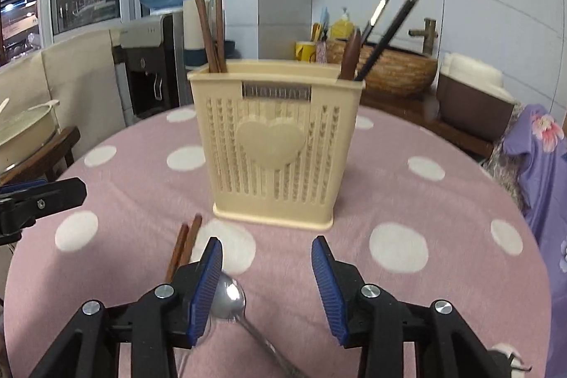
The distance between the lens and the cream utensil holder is 7.8in.
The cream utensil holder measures 5.1in across.
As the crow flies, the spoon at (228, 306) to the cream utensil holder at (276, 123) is 6.0in.
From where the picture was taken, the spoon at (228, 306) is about 7.3in away.
